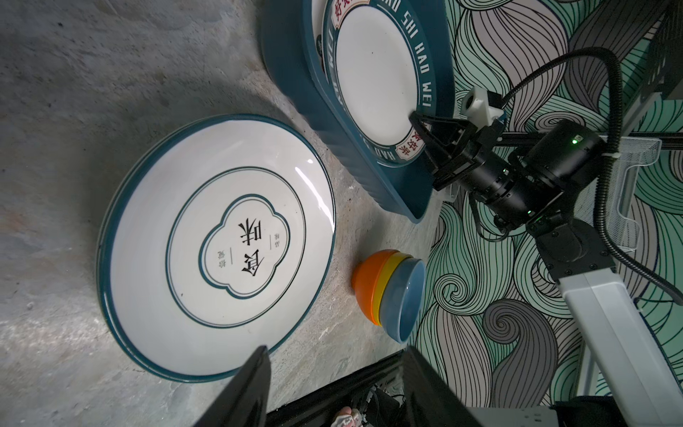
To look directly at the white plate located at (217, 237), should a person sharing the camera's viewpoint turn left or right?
Left.
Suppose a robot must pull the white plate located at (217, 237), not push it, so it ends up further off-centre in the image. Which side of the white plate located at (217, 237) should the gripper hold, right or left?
Left.
